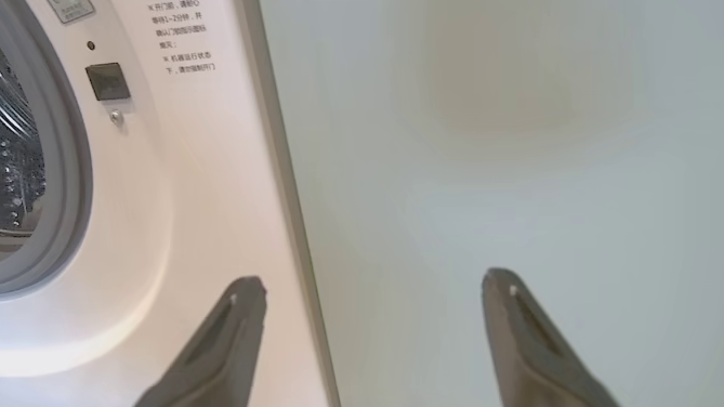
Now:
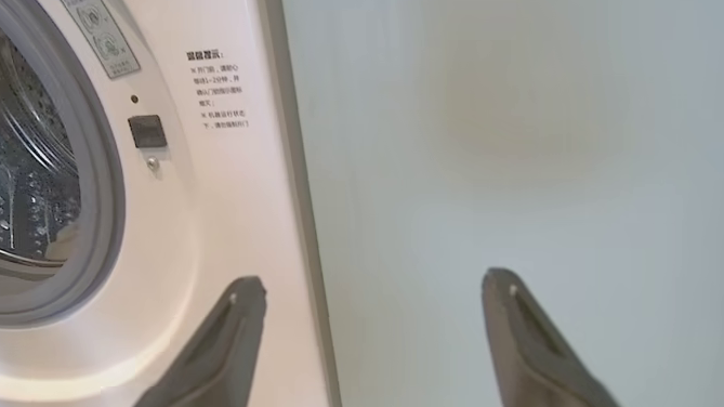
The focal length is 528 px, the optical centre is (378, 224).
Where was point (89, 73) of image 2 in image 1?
[40, 19]
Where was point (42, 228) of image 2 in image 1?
[18, 199]
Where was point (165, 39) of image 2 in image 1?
out of view
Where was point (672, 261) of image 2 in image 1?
[676, 202]
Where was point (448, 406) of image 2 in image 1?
[443, 364]
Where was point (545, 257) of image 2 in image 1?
[542, 202]
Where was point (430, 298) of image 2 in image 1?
[420, 251]
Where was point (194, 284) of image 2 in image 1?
[170, 246]
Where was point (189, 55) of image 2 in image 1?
out of view
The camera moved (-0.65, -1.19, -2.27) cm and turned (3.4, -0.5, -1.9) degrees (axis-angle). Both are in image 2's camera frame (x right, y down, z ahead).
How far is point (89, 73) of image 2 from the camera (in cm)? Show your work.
In image 1: (40, 19)
Lens distortion: too large to triangulate
Estimated depth ≈ 33.9 cm
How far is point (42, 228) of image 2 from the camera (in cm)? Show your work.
In image 1: (18, 199)
Lens distortion: too large to triangulate
Estimated depth ≈ 47.5 cm
